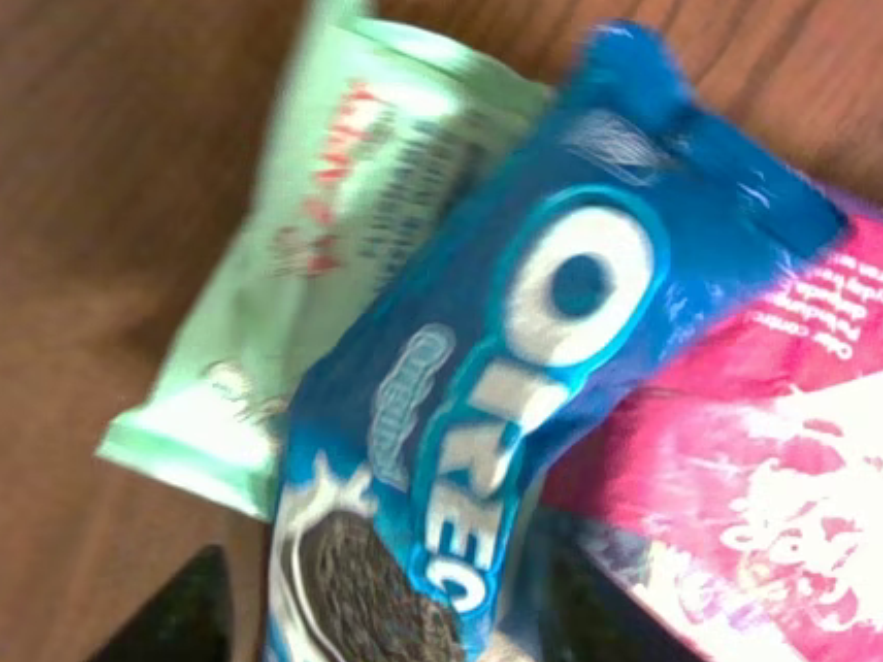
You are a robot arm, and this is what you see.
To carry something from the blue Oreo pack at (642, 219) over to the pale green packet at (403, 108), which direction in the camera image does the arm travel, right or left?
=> left
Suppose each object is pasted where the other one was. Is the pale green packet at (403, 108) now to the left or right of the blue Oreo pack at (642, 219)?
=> right
